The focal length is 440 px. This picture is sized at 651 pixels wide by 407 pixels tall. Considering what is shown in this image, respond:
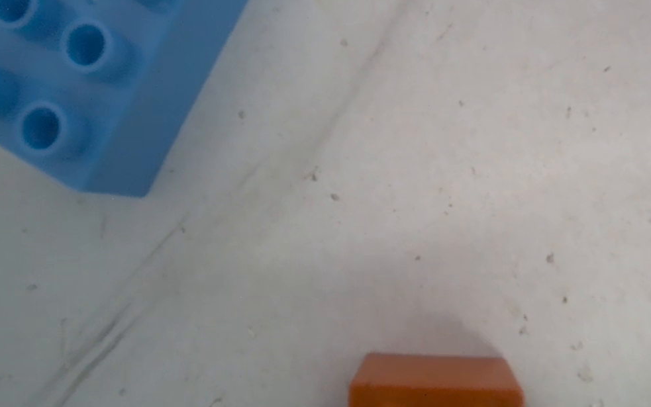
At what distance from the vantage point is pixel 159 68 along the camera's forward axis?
97 mm

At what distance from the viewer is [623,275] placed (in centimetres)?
8.6

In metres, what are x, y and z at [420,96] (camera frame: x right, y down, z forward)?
(0.022, -0.023, 0.099)

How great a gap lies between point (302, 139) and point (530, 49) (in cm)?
5.5

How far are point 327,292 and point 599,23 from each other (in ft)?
0.275

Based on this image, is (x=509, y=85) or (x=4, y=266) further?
(x=4, y=266)

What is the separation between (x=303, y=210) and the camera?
0.105 metres

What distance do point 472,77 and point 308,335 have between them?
0.066 metres

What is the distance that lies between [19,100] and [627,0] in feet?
0.413

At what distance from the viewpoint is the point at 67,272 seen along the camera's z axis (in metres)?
0.118

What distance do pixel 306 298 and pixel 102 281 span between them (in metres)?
0.046

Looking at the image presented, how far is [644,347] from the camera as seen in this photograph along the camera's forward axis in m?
0.084

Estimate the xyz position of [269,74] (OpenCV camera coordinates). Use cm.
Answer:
(-1.1, -2.8, 10.8)

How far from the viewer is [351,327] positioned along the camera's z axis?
0.101 metres

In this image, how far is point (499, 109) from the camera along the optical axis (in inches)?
3.72

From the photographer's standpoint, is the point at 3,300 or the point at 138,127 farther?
the point at 3,300

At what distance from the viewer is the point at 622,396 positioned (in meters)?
0.085

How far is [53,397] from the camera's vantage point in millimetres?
117

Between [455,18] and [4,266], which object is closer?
[455,18]

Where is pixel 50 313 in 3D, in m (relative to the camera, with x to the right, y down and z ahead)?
(-0.059, 0.023, 0.118)
